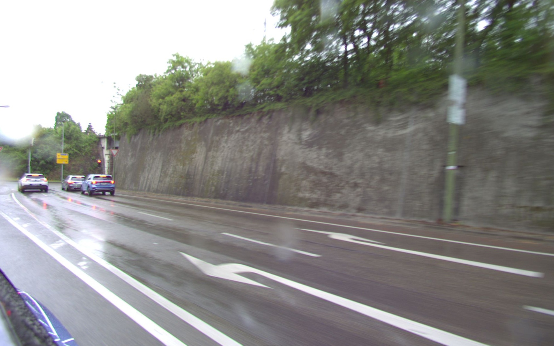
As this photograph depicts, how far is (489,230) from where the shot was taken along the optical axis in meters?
6.97

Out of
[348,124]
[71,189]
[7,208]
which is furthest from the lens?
[71,189]

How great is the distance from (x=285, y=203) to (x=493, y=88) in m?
7.68

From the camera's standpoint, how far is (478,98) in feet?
25.9

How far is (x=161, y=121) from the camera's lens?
2313 centimetres

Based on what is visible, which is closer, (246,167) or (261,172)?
(261,172)

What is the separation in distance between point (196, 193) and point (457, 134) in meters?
13.8

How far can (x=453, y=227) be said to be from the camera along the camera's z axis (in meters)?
7.59

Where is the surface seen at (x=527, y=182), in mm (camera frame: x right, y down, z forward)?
(6025, 240, 6794)

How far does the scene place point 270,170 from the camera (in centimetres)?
1315

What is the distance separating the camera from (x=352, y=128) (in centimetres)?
1057

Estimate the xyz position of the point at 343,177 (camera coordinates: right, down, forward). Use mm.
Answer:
(2541, 187, 10326)

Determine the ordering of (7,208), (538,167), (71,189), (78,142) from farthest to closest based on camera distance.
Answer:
1. (78,142)
2. (71,189)
3. (7,208)
4. (538,167)

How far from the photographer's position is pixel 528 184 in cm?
677

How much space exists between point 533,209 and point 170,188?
18.7m

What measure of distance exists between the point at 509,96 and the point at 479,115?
0.74 metres

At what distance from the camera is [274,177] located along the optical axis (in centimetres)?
1286

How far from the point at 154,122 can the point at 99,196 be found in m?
7.36

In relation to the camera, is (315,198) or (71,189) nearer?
(315,198)

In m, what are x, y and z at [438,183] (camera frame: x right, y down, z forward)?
(4.67, 0.32, 8.11)

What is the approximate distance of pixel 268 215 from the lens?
34.4ft

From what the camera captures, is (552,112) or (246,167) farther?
(246,167)

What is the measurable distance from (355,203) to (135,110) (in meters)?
23.1
